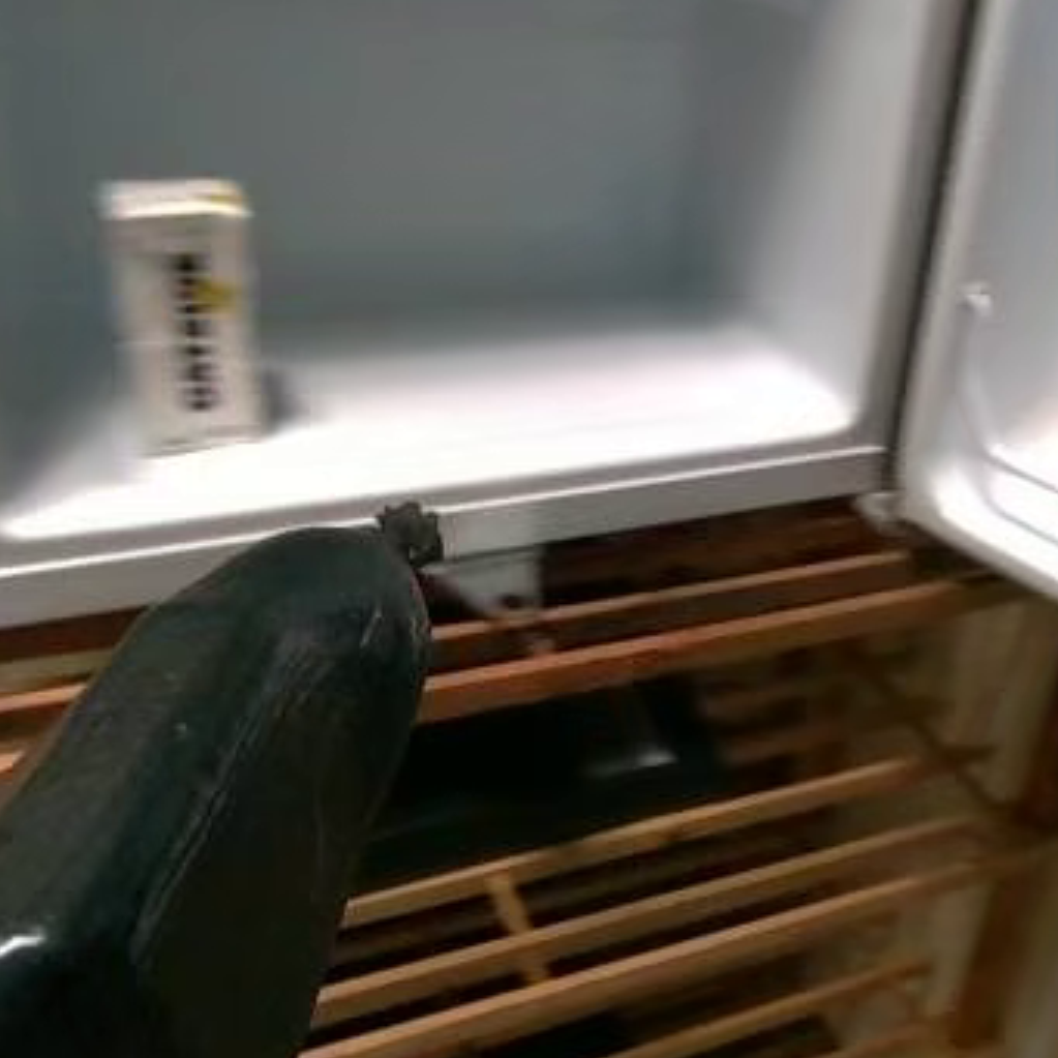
**Question:** So how long's the carton seen at (184, 308)?
**Answer:** 9.9 cm.

**Question:** open gripper how much for the carton seen at (184, 308)?
**Answer:** 4.5 cm.

